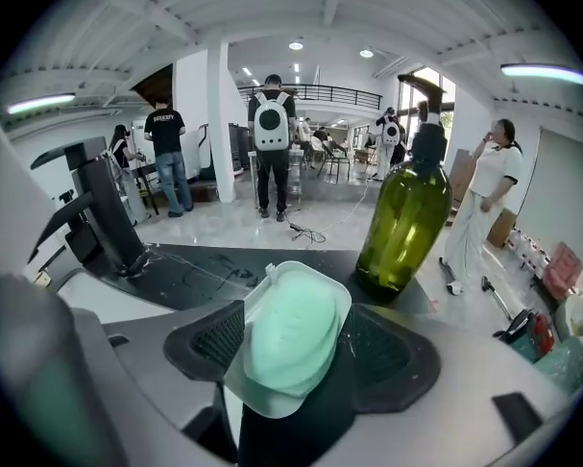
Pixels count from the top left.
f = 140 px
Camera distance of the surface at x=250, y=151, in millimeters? 3319 millimeters, roughly.
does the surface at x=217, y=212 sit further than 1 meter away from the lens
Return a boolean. True
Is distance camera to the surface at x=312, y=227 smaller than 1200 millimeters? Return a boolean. False
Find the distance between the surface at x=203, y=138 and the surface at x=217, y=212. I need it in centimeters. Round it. Around 155 centimeters, point to point.
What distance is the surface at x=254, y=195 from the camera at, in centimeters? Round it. 238 centimeters from the camera.
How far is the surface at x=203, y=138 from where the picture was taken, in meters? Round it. 2.19 meters, roughly.
